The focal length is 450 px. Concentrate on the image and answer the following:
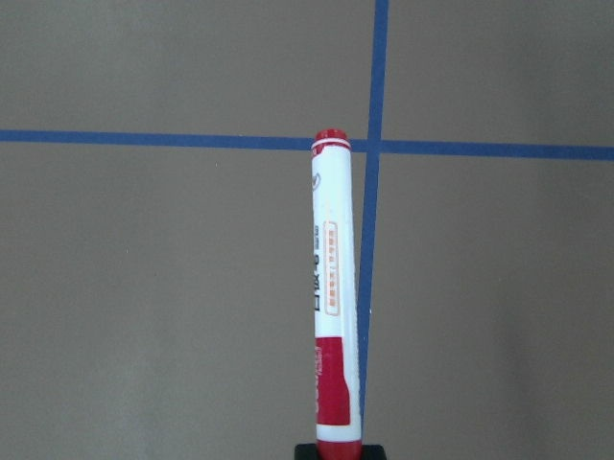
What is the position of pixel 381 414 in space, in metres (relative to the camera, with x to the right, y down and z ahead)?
(0.058, 0.143, 0.348)

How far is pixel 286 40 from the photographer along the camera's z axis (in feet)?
1.134

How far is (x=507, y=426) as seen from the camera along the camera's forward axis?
33.4cm

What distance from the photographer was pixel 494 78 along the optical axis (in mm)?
325

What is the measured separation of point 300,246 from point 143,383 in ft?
0.587

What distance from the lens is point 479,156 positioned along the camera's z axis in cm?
32.9

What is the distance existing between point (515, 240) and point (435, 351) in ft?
0.337

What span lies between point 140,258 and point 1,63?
8.24 inches

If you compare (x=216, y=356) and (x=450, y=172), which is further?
(x=216, y=356)

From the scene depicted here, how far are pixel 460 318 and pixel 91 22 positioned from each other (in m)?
0.381

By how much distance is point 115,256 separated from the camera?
0.375 metres

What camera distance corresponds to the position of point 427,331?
340 mm

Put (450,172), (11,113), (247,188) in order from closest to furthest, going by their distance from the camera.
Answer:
(450,172) < (247,188) < (11,113)

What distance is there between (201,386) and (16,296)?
0.184 m

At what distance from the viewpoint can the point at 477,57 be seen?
32.6 cm

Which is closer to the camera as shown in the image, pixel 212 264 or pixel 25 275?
pixel 212 264

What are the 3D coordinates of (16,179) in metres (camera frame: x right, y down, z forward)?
(-0.252, -0.045, 0.385)

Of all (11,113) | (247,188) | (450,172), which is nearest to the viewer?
(450,172)

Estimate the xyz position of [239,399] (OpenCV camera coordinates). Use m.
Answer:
(-0.055, 0.137, 0.364)

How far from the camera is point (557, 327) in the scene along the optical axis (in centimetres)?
32.6

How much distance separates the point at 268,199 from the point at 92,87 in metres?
0.177

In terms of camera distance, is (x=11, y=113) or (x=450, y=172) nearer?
(x=450, y=172)

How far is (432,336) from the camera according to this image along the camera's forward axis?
340 mm
